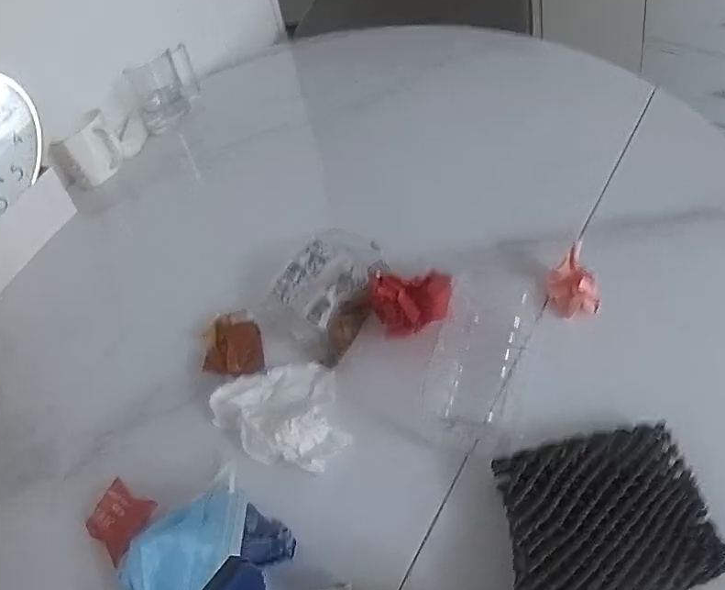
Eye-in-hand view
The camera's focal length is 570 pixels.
Please give distance of the surface at [150, 134] from the surface at [102, 140].
(A) 49 cm (B) 12 cm (C) 24 cm

(B) 12 cm

Please give distance of the surface at [465, 395] from the surface at [249, 532].
(A) 17 cm (B) 62 cm (C) 33 cm (D) 9 cm

(A) 17 cm

Please give distance of the surface at [64, 148] from the surface at [172, 128].
(A) 19 cm (B) 39 cm

(A) 19 cm

the depth at the surface at [102, 140]?
(A) 118 cm (B) 77 cm

(B) 77 cm

For this photo, is the surface at [64, 148] or the surface at [150, 134] closer to the camera?
(A) the surface at [64, 148] (B) the surface at [150, 134]

(A) the surface at [64, 148]

What is the depth value of the surface at [249, 532]?
(A) 31 cm (B) 15 cm

(A) 31 cm

Determine whether the surface at [465, 395] is positioned at a distance of less than 90 cm from the camera.
(A) Yes (B) No

(A) Yes

